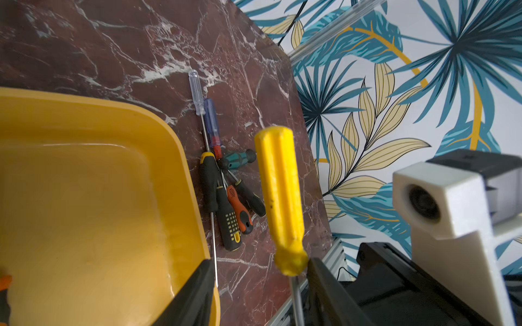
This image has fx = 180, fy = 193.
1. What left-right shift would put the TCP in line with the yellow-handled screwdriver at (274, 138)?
Right: 6 mm.
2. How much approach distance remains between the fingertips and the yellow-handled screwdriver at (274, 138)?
12 mm.
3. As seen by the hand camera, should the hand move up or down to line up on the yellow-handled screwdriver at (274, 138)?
Up.
